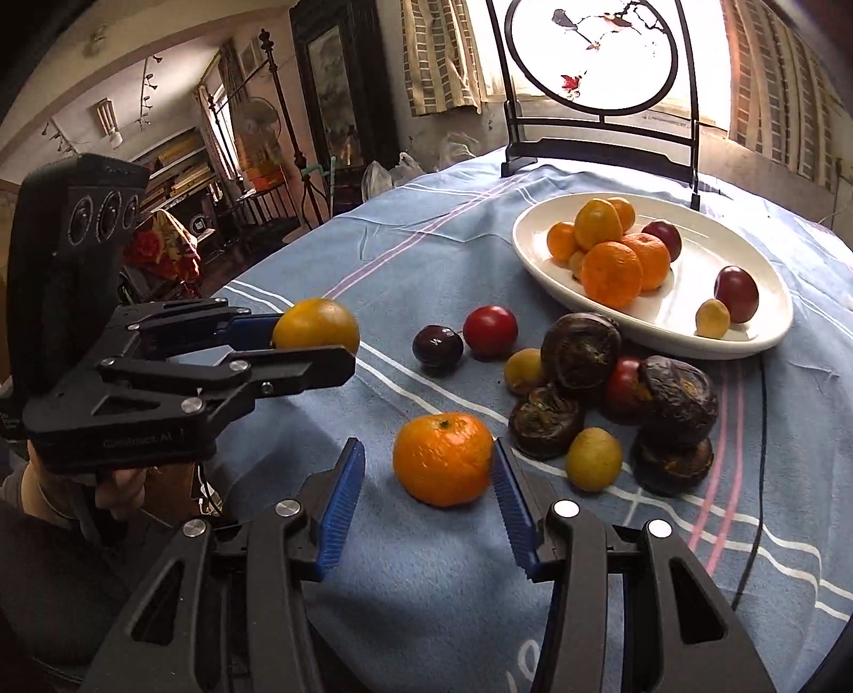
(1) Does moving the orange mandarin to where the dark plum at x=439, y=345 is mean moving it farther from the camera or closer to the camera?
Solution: farther
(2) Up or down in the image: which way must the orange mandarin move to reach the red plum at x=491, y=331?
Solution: up
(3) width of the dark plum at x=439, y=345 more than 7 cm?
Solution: No.
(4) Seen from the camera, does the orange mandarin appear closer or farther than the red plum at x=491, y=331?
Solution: closer
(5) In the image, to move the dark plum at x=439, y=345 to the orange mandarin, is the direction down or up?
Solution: down
